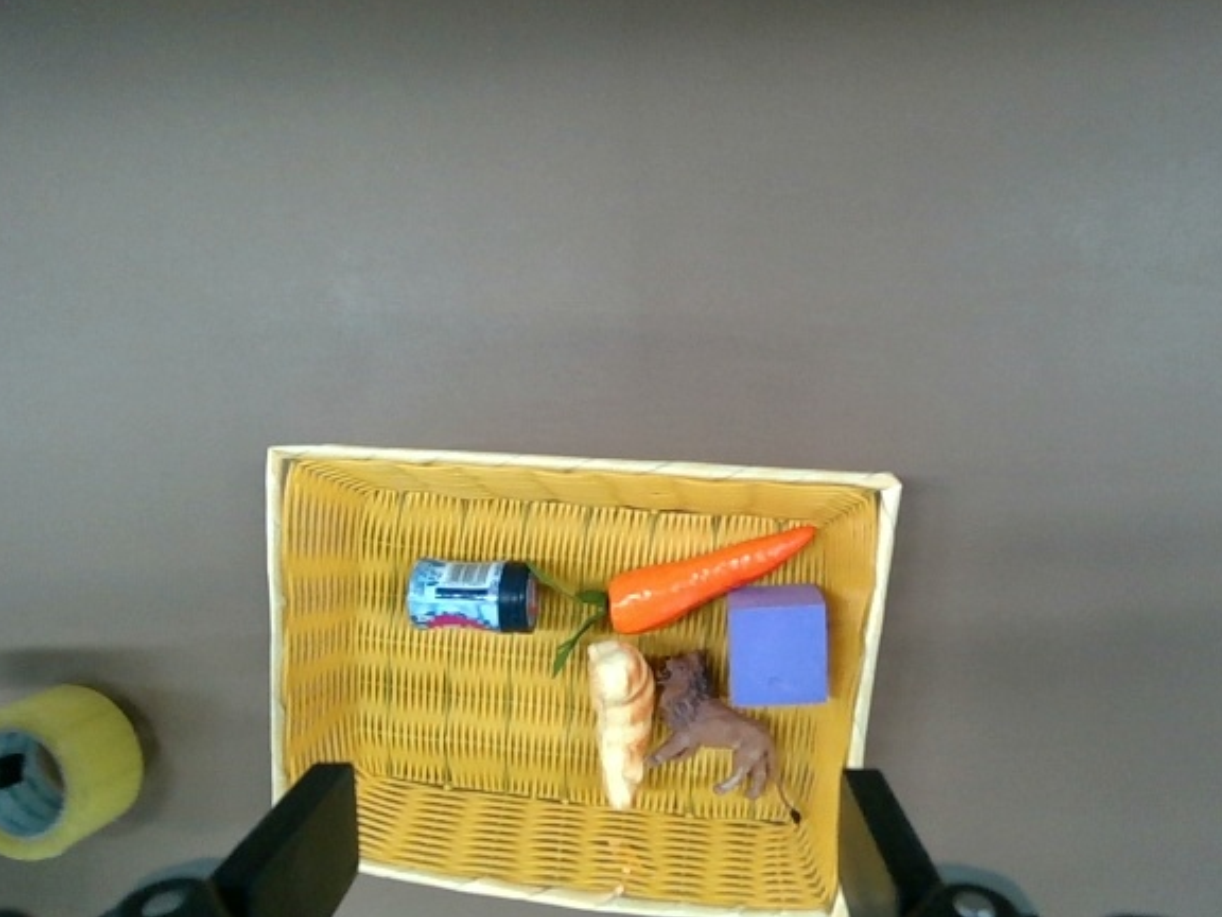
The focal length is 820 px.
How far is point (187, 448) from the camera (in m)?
0.59
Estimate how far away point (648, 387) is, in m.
0.55
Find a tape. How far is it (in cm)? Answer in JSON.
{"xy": [62, 763], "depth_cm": 56.4}
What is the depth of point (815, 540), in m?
0.54
